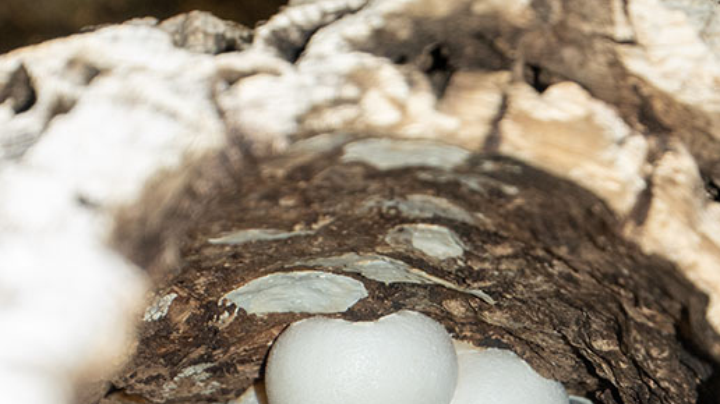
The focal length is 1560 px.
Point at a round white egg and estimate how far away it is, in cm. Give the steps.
Location: (360, 381)
Endpoints: (267, 392), (456, 371)
Size in the image = √((456 − 267)² + (392 − 371)²) = 190 px
Real size ≈ 1.8 cm
Depth = focal length × real size ÷ size in the image = 1560 × 1.8 ÷ 190 = 14.8 cm
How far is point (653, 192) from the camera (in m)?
0.127
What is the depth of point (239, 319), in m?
0.149
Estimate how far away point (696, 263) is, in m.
0.128
